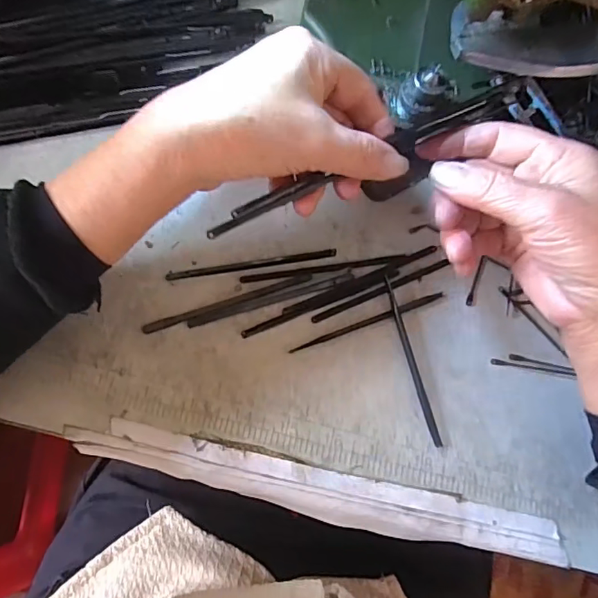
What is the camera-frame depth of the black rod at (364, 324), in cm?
29.6
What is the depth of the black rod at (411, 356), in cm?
29.0
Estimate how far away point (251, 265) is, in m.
0.296
